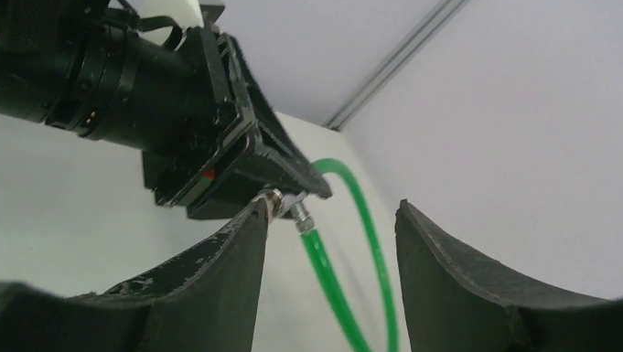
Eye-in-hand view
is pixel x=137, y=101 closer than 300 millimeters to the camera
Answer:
yep
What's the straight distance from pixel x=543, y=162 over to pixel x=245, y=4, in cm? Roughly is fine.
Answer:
around 56 centimeters
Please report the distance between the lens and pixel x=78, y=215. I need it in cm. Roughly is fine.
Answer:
around 37 centimeters
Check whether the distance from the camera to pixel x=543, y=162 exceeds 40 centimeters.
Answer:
yep
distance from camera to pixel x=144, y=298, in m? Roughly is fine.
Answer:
around 0.07 meters
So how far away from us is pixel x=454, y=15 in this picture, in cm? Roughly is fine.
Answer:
around 78 centimeters
